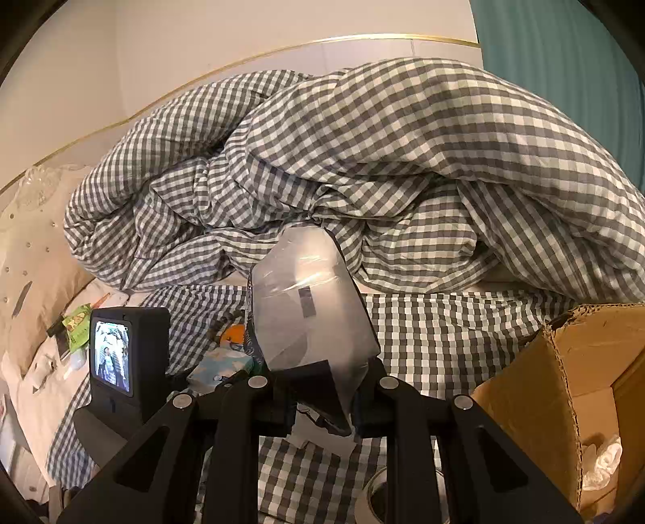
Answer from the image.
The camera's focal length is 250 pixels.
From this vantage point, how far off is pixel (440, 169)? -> about 24.7 cm
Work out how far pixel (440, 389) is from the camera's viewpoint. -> about 23.6 cm
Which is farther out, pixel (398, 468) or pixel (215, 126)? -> pixel (215, 126)
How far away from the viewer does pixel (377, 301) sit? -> about 35.7 cm
